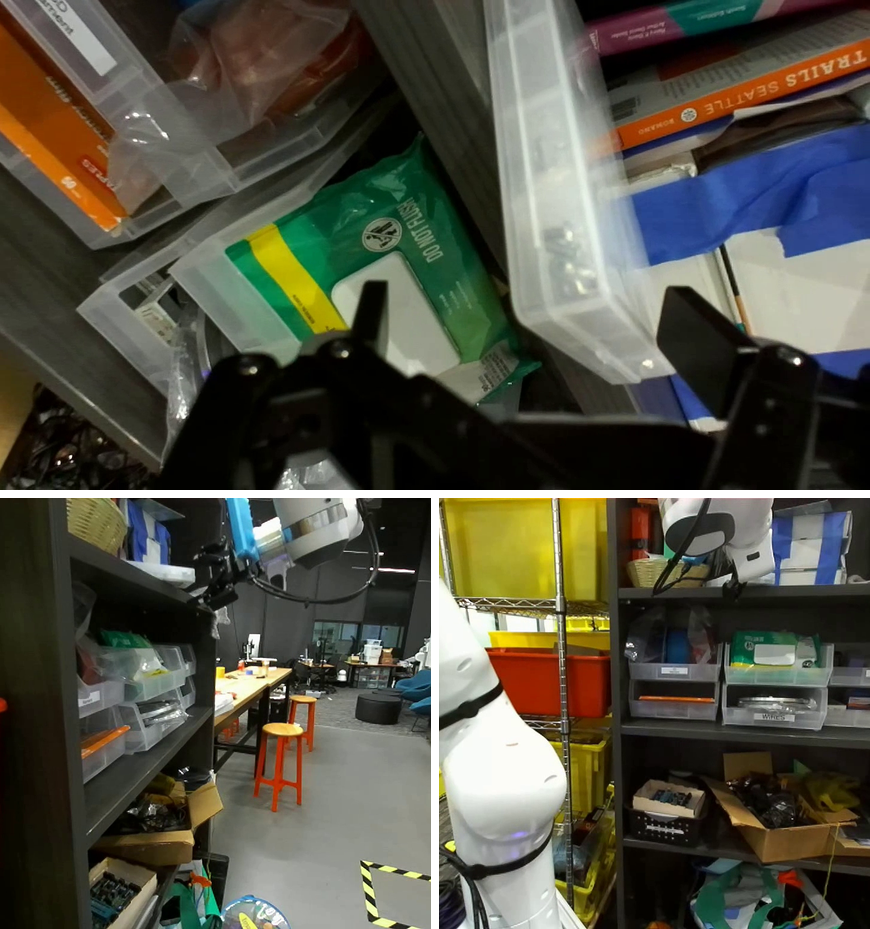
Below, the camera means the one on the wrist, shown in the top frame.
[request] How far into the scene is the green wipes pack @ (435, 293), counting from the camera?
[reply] It's about 386 mm away.
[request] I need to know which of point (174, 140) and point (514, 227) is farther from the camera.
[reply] Point (174, 140) lies farther out.
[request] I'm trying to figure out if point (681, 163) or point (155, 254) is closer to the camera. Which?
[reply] It's point (681, 163).
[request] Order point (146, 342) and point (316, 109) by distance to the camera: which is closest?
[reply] Point (316, 109) is in front.
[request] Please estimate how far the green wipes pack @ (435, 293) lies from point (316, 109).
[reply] Looks like 159 mm.
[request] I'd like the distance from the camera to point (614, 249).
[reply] It's roughly 150 mm from the lens.
